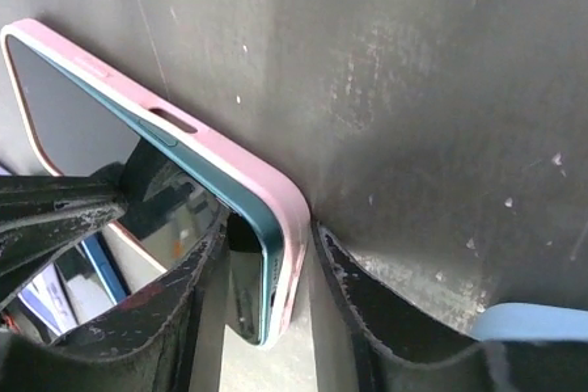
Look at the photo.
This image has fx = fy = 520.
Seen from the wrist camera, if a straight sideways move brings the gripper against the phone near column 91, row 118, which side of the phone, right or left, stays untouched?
left

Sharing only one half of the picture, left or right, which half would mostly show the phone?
left

